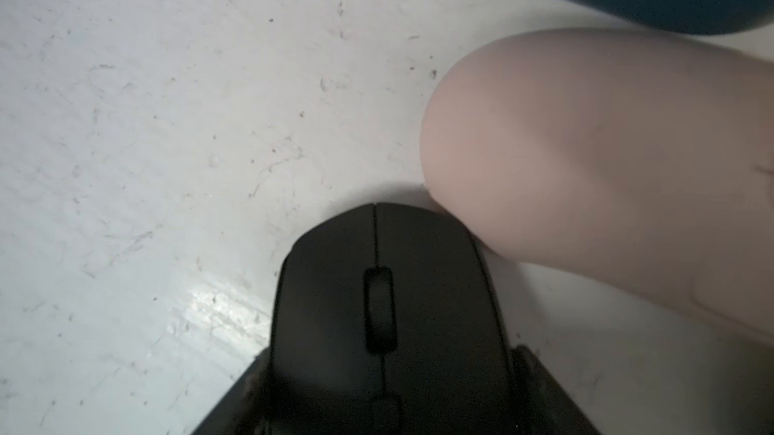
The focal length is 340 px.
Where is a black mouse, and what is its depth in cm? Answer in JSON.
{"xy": [393, 393], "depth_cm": 7.2}
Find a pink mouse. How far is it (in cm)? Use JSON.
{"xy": [652, 163], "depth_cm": 6.6}
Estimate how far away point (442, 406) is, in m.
0.072
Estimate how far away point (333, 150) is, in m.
0.106
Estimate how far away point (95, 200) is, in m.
0.109
